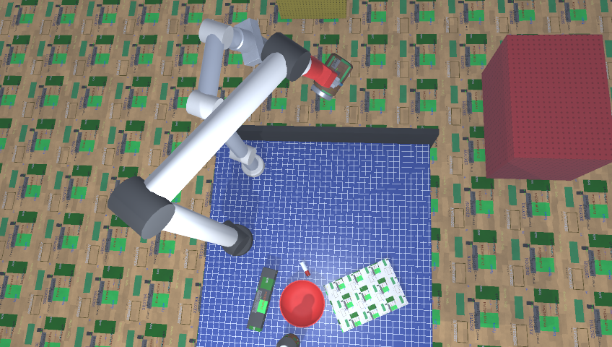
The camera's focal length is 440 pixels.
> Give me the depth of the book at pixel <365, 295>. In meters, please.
1.41
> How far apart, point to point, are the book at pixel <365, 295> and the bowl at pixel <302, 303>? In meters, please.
0.21
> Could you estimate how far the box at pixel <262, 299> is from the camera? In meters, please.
1.41
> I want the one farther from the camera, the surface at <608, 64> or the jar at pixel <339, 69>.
surface at <608, 64>
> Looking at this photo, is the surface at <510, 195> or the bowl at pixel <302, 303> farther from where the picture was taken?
surface at <510, 195>
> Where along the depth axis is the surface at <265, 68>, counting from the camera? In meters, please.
0.96
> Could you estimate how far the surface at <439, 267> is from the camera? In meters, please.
2.20
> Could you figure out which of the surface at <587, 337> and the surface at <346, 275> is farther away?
surface at <587, 337>
